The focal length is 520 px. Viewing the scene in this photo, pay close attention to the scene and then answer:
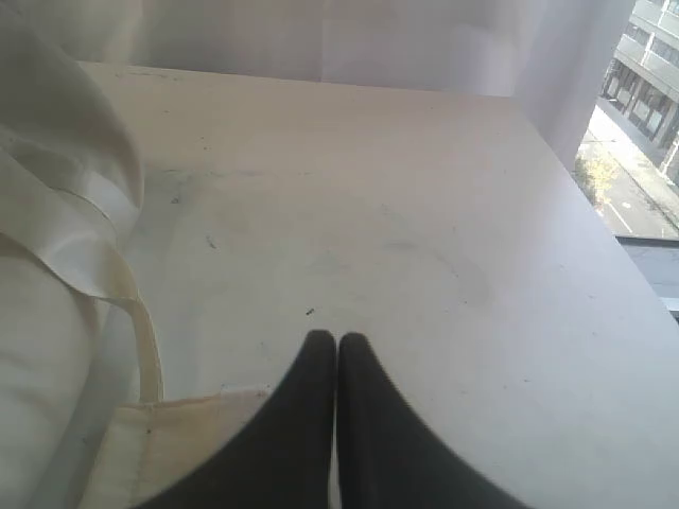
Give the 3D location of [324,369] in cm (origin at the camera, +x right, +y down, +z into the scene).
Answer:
(-0.3, 2.5, 9.7)

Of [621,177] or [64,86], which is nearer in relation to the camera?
[64,86]

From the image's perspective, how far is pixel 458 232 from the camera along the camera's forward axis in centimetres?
43.7

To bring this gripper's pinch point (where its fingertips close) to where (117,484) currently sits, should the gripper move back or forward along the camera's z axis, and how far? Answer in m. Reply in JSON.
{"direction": "forward", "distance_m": 0.113}

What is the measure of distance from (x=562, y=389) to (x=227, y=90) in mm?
507

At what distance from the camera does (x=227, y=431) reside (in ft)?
0.855

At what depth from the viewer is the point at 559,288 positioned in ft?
1.274

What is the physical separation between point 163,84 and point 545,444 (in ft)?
1.875

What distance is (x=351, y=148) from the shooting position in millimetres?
547

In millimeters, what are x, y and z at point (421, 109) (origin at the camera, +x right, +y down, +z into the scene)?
(103, -151, 644)

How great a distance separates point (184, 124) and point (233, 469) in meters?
0.539

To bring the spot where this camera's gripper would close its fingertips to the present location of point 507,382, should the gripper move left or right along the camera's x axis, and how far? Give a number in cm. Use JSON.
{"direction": "right", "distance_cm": 10.2}

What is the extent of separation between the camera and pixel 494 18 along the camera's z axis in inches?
27.91

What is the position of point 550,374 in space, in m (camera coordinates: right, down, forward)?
(0.129, 0.087, 0.322)

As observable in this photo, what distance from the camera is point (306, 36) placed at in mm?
715

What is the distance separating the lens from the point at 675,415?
0.304 m

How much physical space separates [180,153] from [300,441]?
1.551 ft

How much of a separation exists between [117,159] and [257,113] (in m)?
0.245

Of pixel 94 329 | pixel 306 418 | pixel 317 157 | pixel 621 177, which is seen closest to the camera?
pixel 306 418

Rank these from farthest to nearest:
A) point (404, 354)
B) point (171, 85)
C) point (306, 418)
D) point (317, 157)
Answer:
point (171, 85) → point (317, 157) → point (404, 354) → point (306, 418)

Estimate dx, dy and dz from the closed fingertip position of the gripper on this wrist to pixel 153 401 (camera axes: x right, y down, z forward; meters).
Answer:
(-0.096, 0.056, 0.154)

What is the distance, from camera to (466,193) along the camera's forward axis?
49.0cm

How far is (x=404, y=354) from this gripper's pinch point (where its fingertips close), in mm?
214

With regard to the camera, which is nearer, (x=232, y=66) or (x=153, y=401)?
(x=153, y=401)

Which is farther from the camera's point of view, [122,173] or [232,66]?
[232,66]

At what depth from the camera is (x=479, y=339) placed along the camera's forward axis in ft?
1.118

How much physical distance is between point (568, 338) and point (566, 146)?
0.526m
